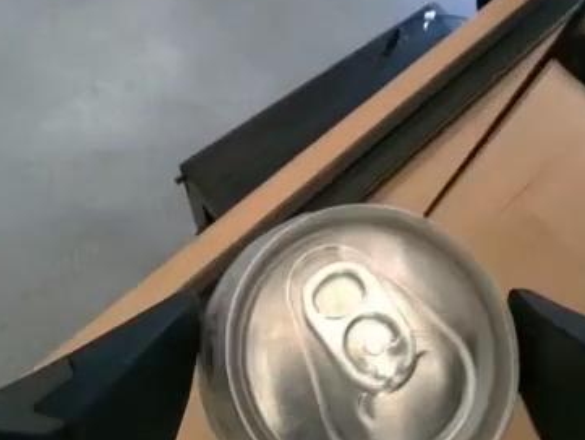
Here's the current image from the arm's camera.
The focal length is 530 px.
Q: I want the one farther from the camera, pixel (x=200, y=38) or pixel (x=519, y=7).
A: Checking pixel (x=200, y=38) against pixel (x=519, y=7), the farther from the camera turns out to be pixel (x=200, y=38).
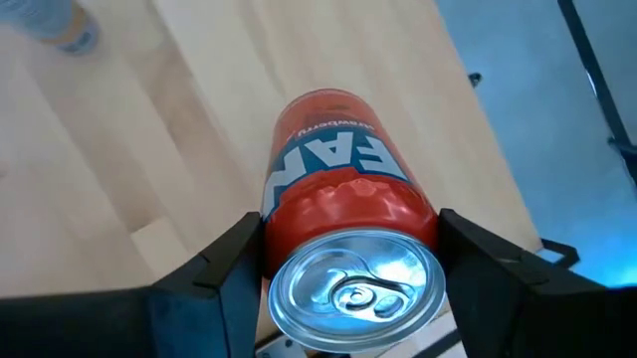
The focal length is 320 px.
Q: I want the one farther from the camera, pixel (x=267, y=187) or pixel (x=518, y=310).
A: Checking pixel (x=267, y=187) against pixel (x=518, y=310), the farther from the camera turns out to be pixel (x=267, y=187).
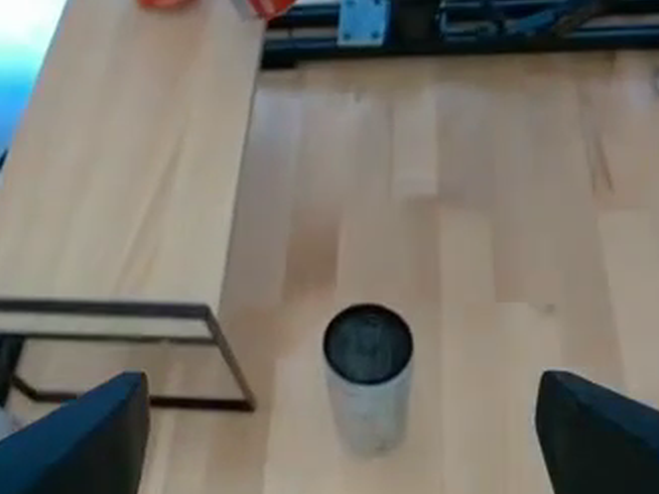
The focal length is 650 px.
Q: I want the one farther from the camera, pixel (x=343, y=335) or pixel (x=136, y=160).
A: Checking pixel (x=343, y=335) against pixel (x=136, y=160), the farther from the camera turns out to be pixel (x=136, y=160).
